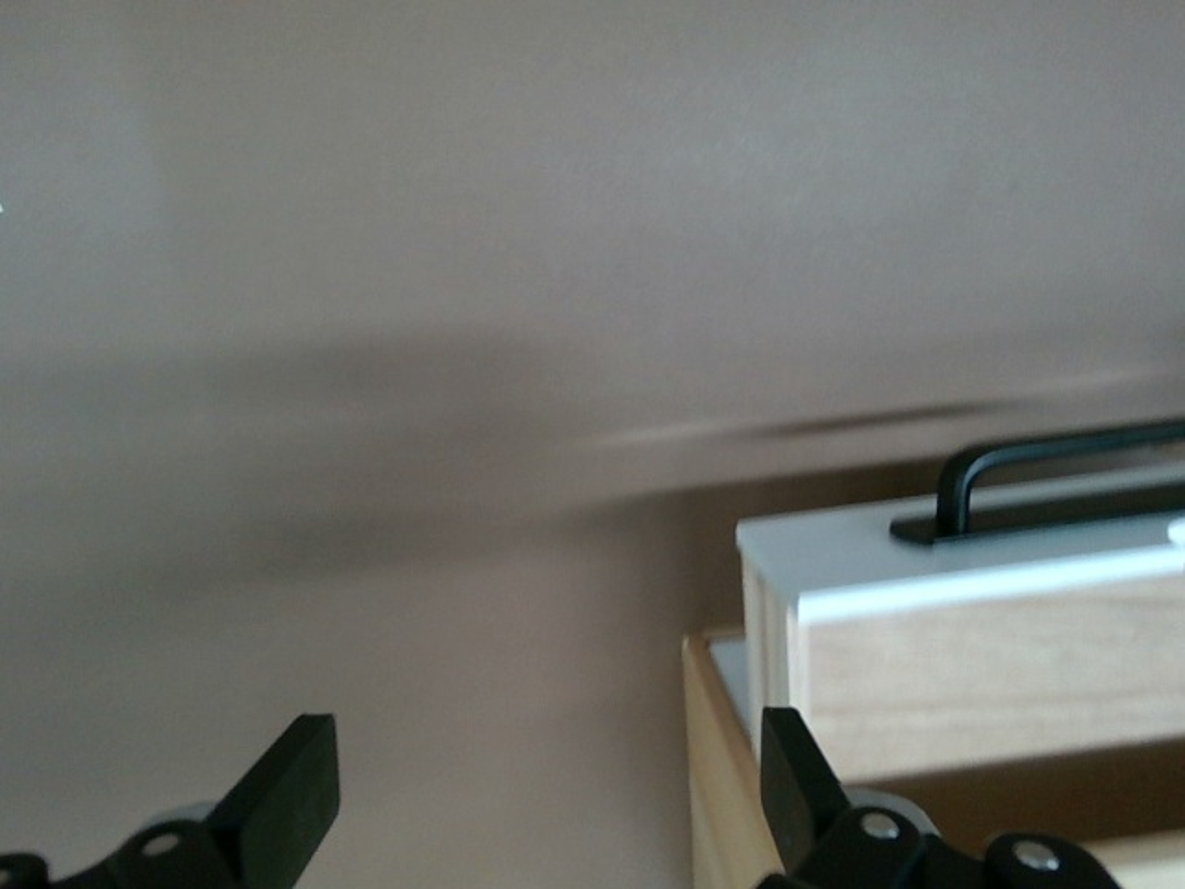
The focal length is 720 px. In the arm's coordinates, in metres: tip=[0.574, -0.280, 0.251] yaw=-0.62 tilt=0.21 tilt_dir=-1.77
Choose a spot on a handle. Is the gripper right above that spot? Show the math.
Handle: at (972, 462)
Going straight down, the gripper lands at: (538, 435)
Error right in the picture ≈ 0.170 m
Error up in the picture ≈ 0.020 m (measured parallel to the ground, though from here the point appears below the landing spot)
Picture right, in the arm's axes = (cos(yaw), sin(yaw)) = (cos(-0.62), sin(-0.62)) = (0.814, -0.581)
Picture up, in the arm's axes = (-sin(yaw), cos(yaw)) = (0.581, 0.814)
Move = error right · picture right + error up · picture up = 0.170 · (0.814, -0.581) + 0.020 · (0.581, 0.814) = (0.150, -0.082) m
New position = tip + move = (0.574, -0.280) + (0.150, -0.082) = (0.724, -0.362) m
Length of the move = √(0.150² + (-0.082)²) = 0.171 m
Lined up (within 0.02 m)? 0.171 ≥ 0.02, so no
